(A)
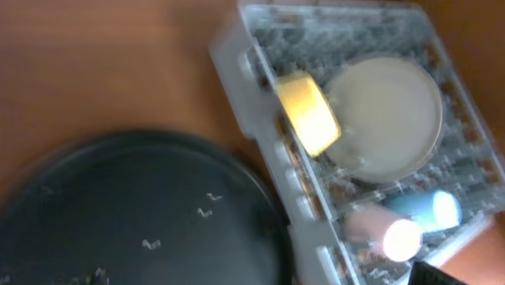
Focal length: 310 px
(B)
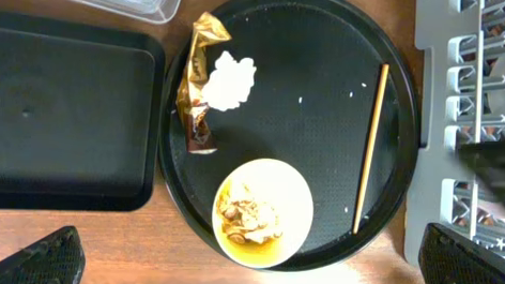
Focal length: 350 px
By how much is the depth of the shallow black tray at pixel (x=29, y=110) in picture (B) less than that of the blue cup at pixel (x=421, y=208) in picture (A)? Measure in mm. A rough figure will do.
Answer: 103 mm
